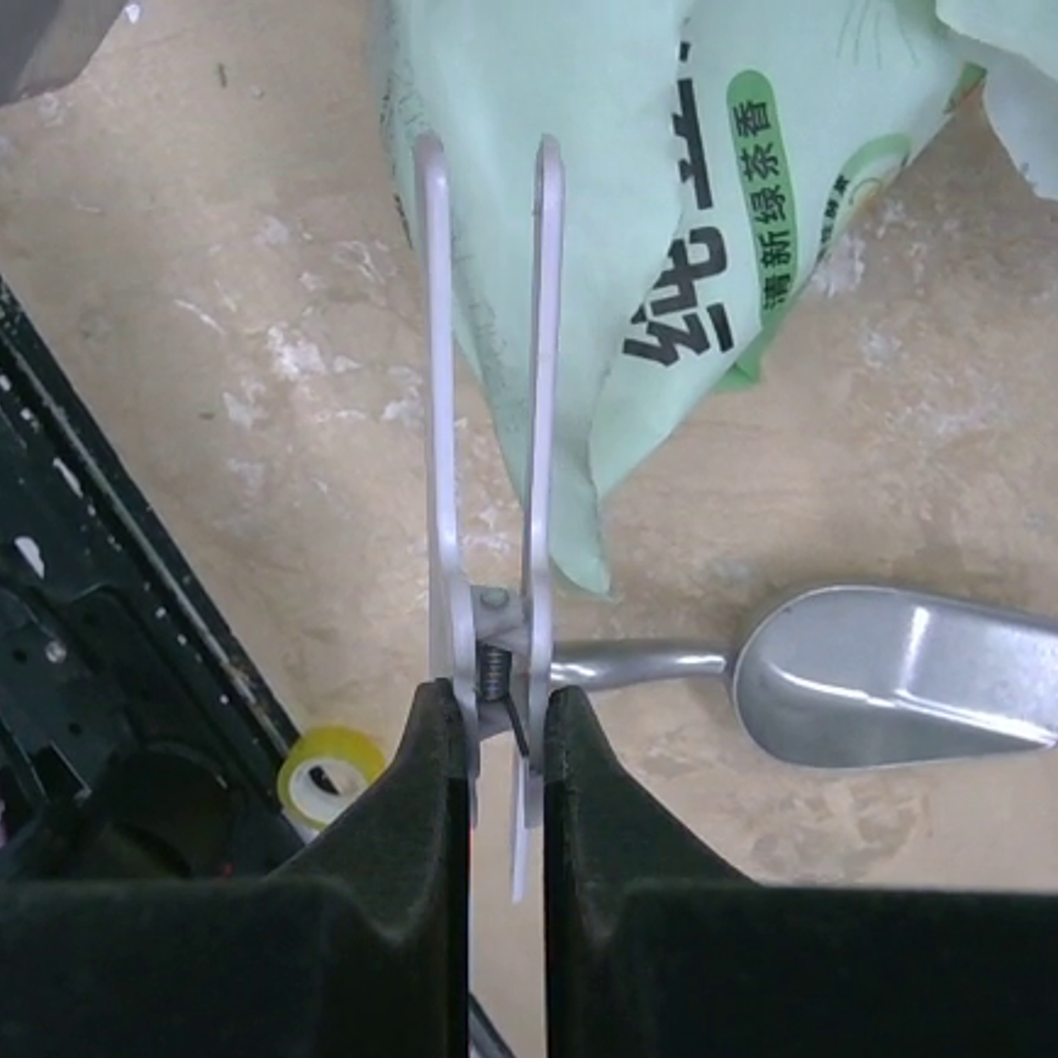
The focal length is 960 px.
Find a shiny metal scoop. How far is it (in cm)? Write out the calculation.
Location: (861, 676)
Opposite edges: (822, 588), (822, 766)
Span in the image = 766 - 588 = 178 px
Physical span: about 7.2 cm
Depth = focal length * physical span / span in the image = 960 * 7.2 / 178 = 38.8 cm
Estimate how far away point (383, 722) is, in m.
0.43
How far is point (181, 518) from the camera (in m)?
0.40
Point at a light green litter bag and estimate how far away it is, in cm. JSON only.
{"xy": [727, 132], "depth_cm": 21.2}
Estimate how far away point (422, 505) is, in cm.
39.0
